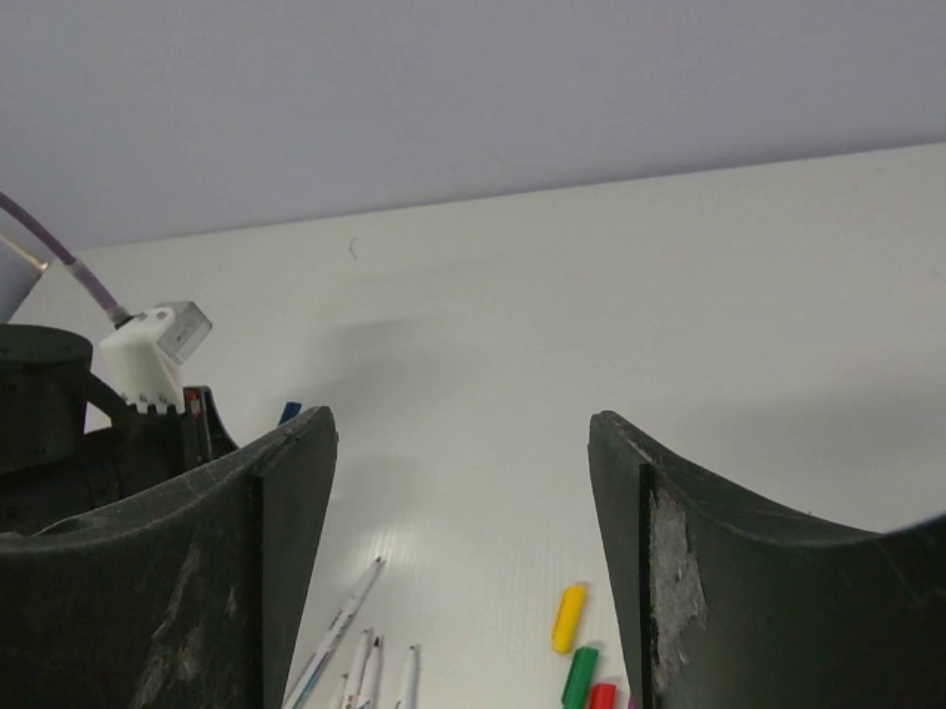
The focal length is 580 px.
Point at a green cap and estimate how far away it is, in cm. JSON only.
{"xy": [581, 675], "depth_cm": 34.9}
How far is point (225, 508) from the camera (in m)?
0.084
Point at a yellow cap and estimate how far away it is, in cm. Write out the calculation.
Location: (569, 615)
Edge pixels: (559, 651), (576, 585)
Size in pixels = √((576 - 559)² + (651 - 585)²) = 68 px
True size ≈ 4.1 cm
Depth = focal length · true size / size in pixels = 580 · 4.1 / 68 = 35.0 cm
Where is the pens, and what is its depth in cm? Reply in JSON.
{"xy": [336, 631], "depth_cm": 40.4}
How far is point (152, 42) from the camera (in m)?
0.536
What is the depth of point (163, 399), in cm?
37.0
